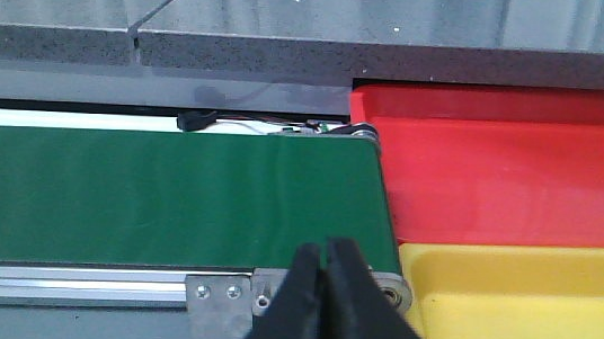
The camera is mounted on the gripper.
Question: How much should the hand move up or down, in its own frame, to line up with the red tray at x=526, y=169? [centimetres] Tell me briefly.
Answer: It's 13.8 cm down.

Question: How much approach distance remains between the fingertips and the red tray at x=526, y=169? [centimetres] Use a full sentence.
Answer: Along the gripper's pointing direction, the red tray at x=526, y=169 lies ahead of the fingertips by 36.8 cm.

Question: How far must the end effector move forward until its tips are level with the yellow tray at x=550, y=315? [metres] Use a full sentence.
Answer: For the fingertips to be even with the yellow tray at x=550, y=315, the arm must advance 0.192 m.

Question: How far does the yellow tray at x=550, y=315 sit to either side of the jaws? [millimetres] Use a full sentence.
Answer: Measured sideways from the fingers, the position of the yellow tray at x=550, y=315 is 140 mm right.

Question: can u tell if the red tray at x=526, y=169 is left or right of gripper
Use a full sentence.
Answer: From the hand's current position, the red tray at x=526, y=169 is to the right.

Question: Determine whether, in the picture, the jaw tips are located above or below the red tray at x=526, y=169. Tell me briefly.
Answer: The jaw tips appear below the red tray at x=526, y=169 in the picture.

